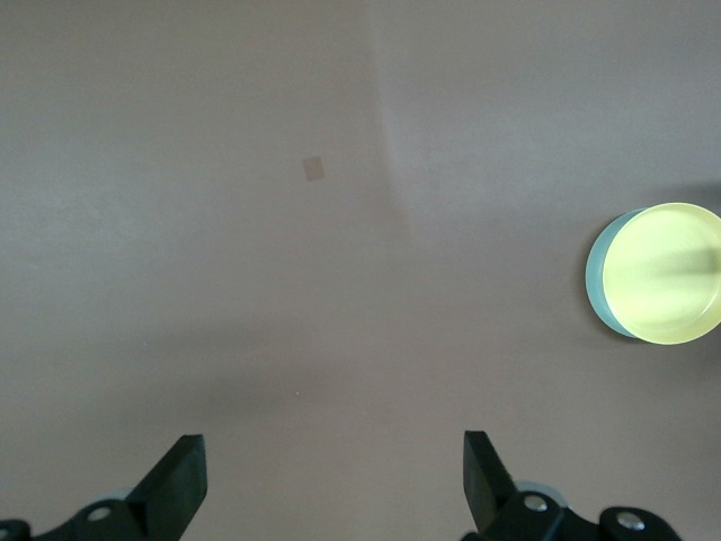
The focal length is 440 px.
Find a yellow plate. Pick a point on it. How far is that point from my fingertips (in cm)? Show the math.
Where the fingertips would meet: pixel (336, 440), depth ≈ 16.4 cm
Yellow plate: pixel (661, 265), depth ≈ 58.1 cm
Ahead = object depth - fingertip depth = 58.1 - 16.4 = 41.7 cm
Right of the fingertips ≈ 41.0 cm
Down from the fingertips ≈ -7.6 cm
Straight-line distance = sqrt(ahead^2 + right^2 + down^2) = sqrt(41.7^2 + 41.0^2 + (-7.6)^2) = 59.0 cm
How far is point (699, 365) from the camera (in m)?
0.613
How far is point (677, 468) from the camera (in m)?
0.627
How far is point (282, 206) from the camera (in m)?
0.580
